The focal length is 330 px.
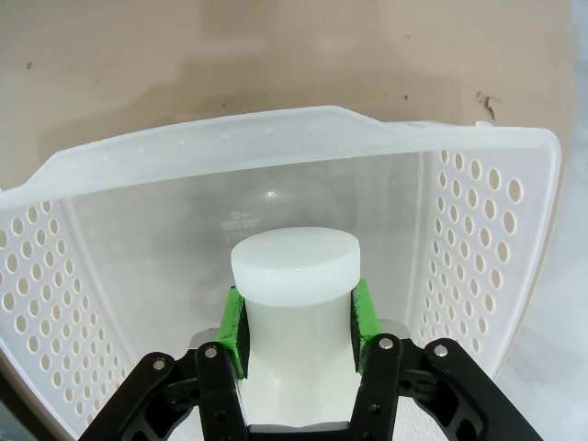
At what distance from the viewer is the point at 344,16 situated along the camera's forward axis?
12.4 cm

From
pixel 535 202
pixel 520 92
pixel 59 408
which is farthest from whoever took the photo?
pixel 520 92

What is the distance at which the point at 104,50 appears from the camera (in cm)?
11.9

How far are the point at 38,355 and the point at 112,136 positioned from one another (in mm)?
110

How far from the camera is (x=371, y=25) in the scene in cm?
12.7

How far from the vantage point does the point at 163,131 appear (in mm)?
68

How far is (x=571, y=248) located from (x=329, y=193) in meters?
0.201

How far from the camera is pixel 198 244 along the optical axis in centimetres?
16.5

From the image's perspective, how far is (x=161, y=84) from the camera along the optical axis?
0.428 ft

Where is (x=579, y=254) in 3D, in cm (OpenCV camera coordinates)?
(22.8, 2.0, 19.7)

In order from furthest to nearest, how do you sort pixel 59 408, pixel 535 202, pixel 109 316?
pixel 109 316
pixel 59 408
pixel 535 202

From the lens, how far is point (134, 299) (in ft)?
0.581

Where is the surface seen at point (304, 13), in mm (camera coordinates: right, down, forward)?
(4, -93, 123)

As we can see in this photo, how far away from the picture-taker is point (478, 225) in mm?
124

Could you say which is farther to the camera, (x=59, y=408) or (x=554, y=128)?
(x=554, y=128)

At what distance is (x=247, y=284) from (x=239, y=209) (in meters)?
0.044

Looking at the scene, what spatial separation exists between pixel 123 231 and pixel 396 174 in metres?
0.142

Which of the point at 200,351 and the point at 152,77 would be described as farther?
the point at 152,77

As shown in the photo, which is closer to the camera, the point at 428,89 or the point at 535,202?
the point at 535,202

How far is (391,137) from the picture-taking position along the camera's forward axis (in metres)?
0.074

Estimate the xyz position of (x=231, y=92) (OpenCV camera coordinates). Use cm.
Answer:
(-2.8, -6.0, 13.6)

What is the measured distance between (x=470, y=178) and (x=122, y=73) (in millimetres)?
159

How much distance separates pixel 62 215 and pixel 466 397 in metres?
0.192
